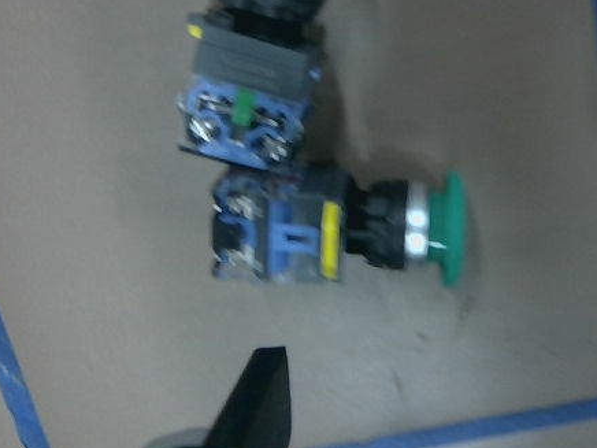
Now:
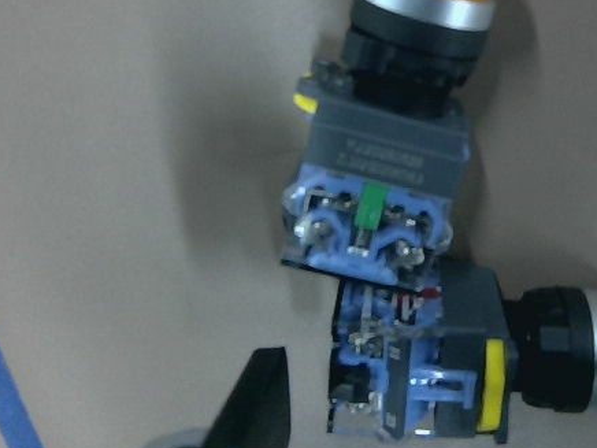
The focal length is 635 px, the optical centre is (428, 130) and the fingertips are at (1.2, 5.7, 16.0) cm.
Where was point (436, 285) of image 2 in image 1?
[300, 175]
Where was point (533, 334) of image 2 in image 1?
[363, 204]
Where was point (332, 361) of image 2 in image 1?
[215, 220]
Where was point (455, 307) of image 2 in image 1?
[307, 185]
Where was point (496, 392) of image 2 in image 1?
[331, 241]
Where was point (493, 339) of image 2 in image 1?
[328, 201]
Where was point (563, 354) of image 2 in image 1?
[383, 217]
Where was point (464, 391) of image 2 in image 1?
[311, 243]
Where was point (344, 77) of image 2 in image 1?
[225, 15]
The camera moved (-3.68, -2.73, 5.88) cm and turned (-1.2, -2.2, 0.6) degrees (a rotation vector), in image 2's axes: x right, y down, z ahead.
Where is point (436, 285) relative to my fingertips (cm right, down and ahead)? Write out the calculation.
In image 1: (300, 175)
Lens distortion: small
With the camera's turn undone = (300, 175) rotated by (1.2, 2.2, -0.6) degrees = (326, 163)
Parallax in y = 163 - 285 = -122 px
Pixels from centre = 163 - 130 = 33 px
Depth = (focal length * move down - pixels from centre * move ahead) / parallax = (635 * (-2.73) - 33 * 5.88) / (-122) = (-1733.55 - 194.04) / (-122) = -1927.59 / (-122) = 15.8 cm
Right of the camera = (x - centre x) * depth / focal length = (436 - 428) * 15.8 / 635 = 0.2 cm
Down from the camera = (y - centre y) * depth / focal length = (285 - 130) * 15.8 / 635 = 3.9 cm
From the fingertips = (right, down, depth) - fingertips = (0.2, 3.9, 15.8) - (1.2, 5.7, 16.0) = (-1.0, -1.8, -0.2) cm
Would the fingertips close on that exact spot? no
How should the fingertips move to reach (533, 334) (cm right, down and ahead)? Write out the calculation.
In image 1: (363, 204)
Lens distortion: small
With the camera's turn undone = (363, 204) rotated by (1.2, 2.2, -0.6) degrees = (388, 191)
Parallax in x = 388 - 533 = -145 px
Pixels from centre = 388 - 428 = -40 px
Depth = (focal length * move right - pixels from centre * move ahead) / parallax = (635 * (-3.68) - (-40) * 5.88) / (-145) = (-2336.8 - (-235.2)) / (-145) = -2101.6 / (-145) = 14.5 cm
Right of the camera = (x - centre x) * depth / focal length = (533 - 428) * 14.5 / 635 = 2.4 cm
Down from the camera = (y - centre y) * depth / focal length = (334 - 130) * 14.5 / 635 = 4.7 cm
From the fingertips = (right, down, depth) - fingertips = (2.4, 4.7, 14.5) - (1.2, 5.7, 16.0) = (1.2, -1.0, -1.5) cm
Would the fingertips close on that exact spot? maybe
